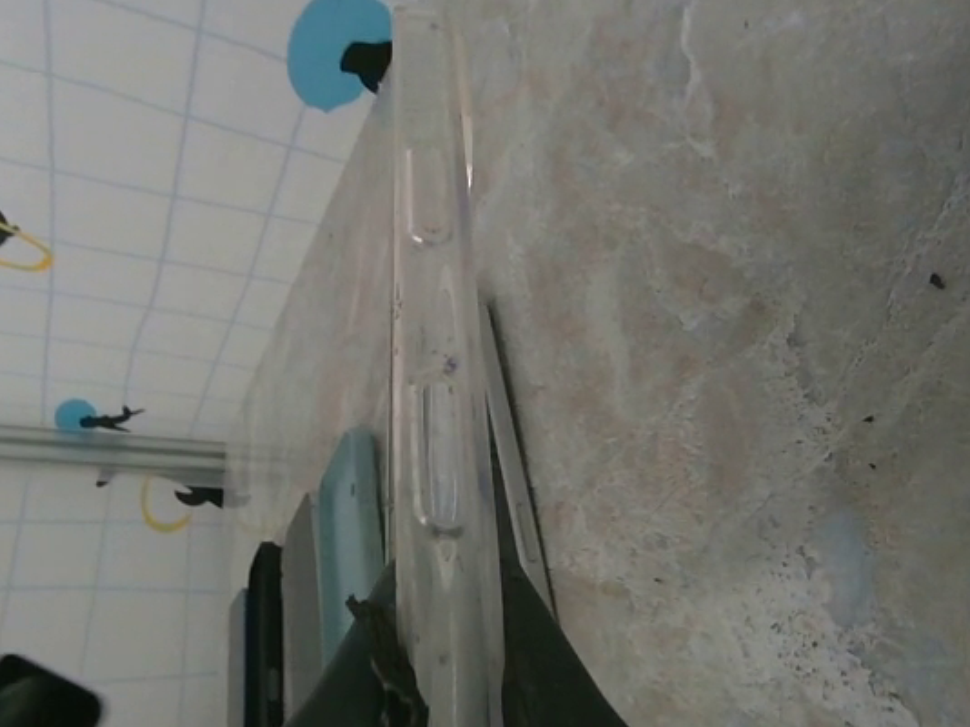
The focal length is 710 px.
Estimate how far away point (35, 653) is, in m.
0.694
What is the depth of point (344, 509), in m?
0.381
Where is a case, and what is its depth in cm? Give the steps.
Pixel: (433, 355)
Edges: (391, 394), (479, 387)
Size in pixels = sqrt((479 - 391)**2 + (394 - 387)**2) = 88 px
Physical size ~ 1.2 cm
Depth = focal length * physical size / size in pixels = 710 * 1.2 / 88 = 9.7 cm
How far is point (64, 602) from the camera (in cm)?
72.8
